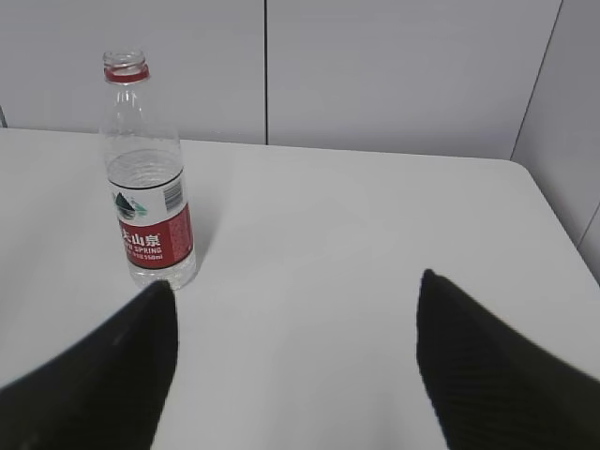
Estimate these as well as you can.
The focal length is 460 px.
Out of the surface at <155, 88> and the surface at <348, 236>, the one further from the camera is the surface at <155, 88>.
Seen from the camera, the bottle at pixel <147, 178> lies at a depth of 38 cm.
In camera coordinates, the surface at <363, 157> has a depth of 68 cm.
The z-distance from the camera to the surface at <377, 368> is 39 cm.
